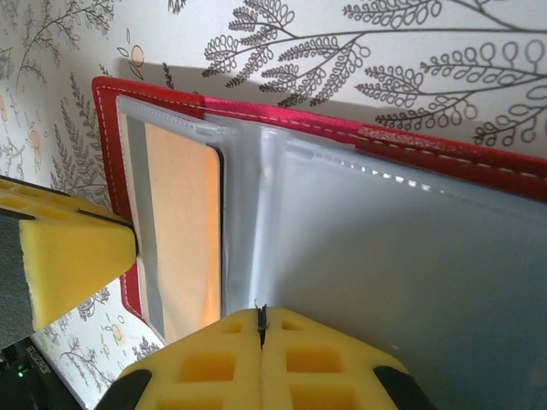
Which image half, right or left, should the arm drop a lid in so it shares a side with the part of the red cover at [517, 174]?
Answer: right
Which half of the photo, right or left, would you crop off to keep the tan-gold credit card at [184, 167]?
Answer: right
